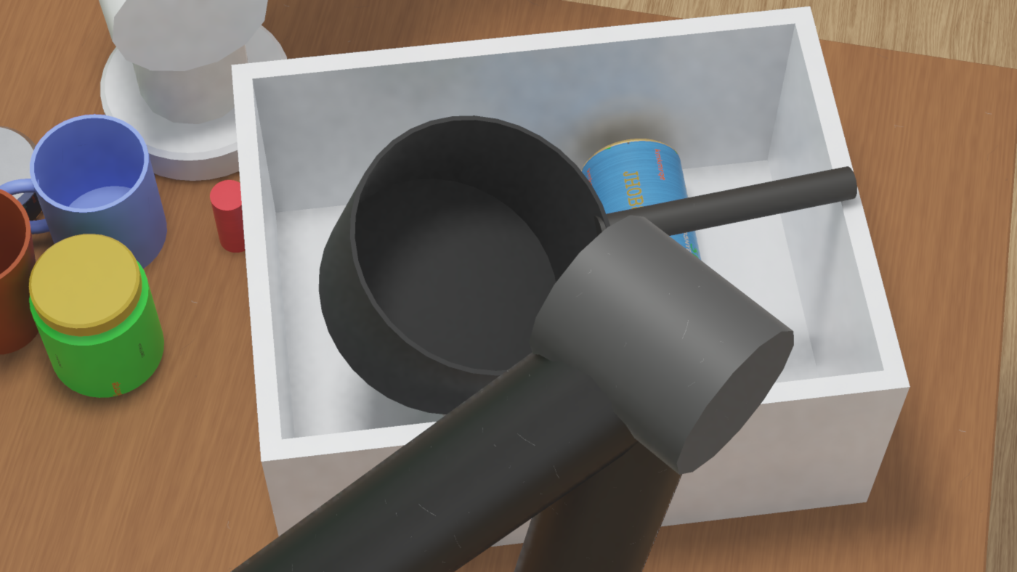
Operator: How far off is the pot near column 484, row 250 from whoever took this picture? Roughly is fine.
Robot: 1.3 m
Operator: How far off is the mug near column 96, row 178 from whoever took this picture? Roughly is fine.
Robot: 1.5 m
Operator: How far off is the jar near column 96, row 315 from whoever took this picture? Roughly is fine.
Robot: 1.3 m
Operator: How far off is the cylinder near column 229, row 215 from whoever took this picture? Roughly is fine.
Robot: 1.4 m
Operator: How far off is the point at column 428, row 407 from whoever took this picture? Roughly is fine.
Robot: 1.3 m
Operator: How far off is the point at column 325, row 231 from whoever took this picture? Roughly is fine.
Robot: 1.5 m
